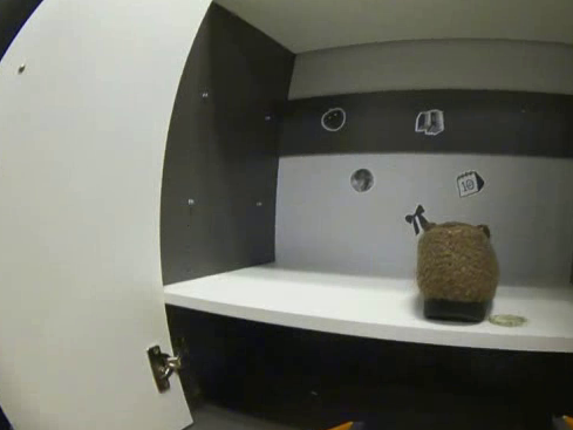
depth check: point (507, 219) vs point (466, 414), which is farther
point (507, 219)
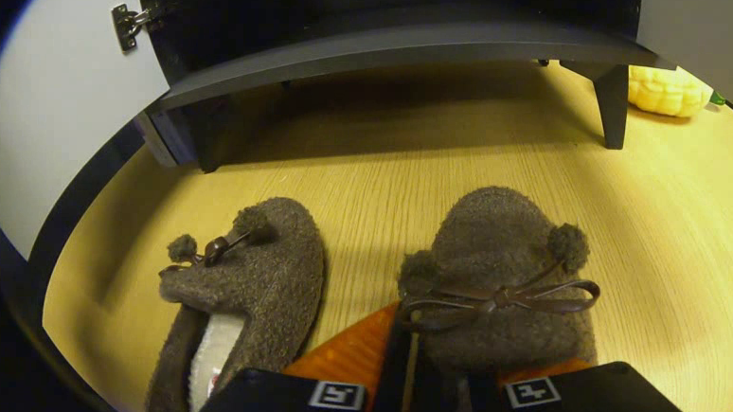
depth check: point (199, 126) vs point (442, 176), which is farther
point (199, 126)
